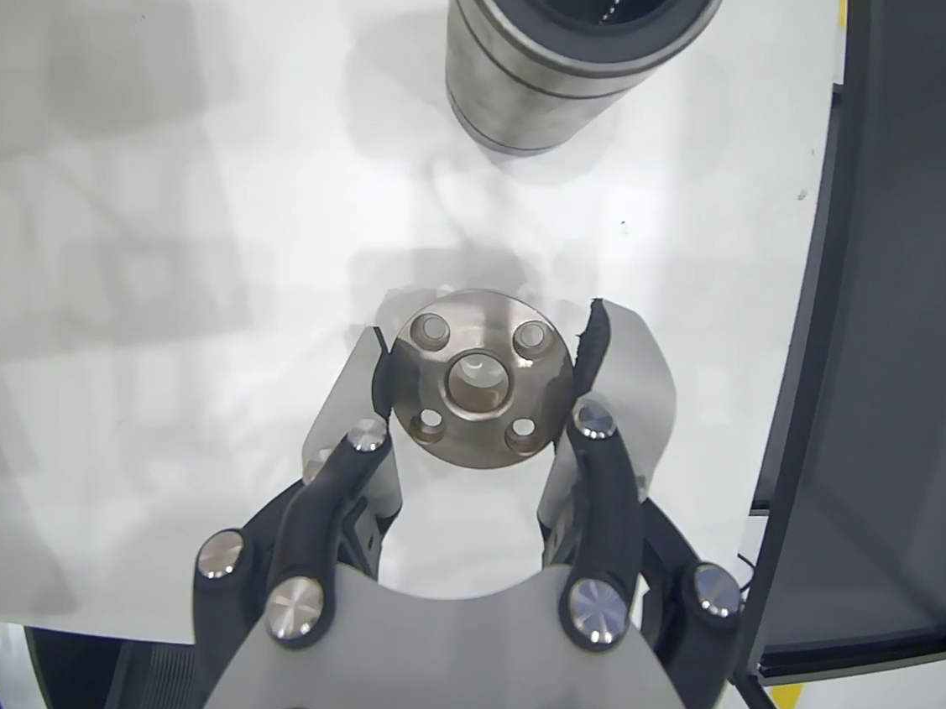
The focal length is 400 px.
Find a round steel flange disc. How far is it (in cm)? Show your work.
Location: (475, 381)
Opposite edges: (481, 290), (481, 467)
Apparent size = 467 - 290 = 177 px
Actual size ≈ 5.0 cm
Distance from the camera = focal length * actual size / apparent size = 400 * 5.0 / 177 = 11.3 cm
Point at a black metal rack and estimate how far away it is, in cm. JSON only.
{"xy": [888, 239], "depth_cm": 34.5}
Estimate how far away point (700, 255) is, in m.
0.146
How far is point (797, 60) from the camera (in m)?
0.131
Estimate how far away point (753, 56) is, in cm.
13.1
